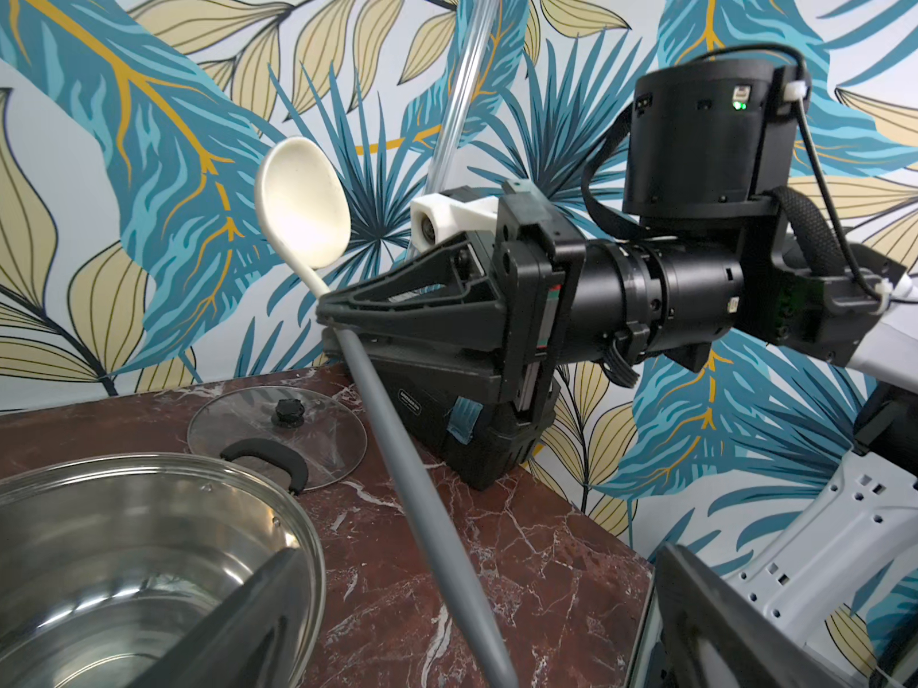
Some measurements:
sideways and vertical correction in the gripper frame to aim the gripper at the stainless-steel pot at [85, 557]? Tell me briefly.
Go 318 millimetres to the left and 197 millimetres down.
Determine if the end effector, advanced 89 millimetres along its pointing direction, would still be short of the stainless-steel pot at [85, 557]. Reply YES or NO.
YES
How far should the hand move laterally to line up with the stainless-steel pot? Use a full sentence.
Taken left-right from the claw, the stainless-steel pot is located 318 millimetres to the left.
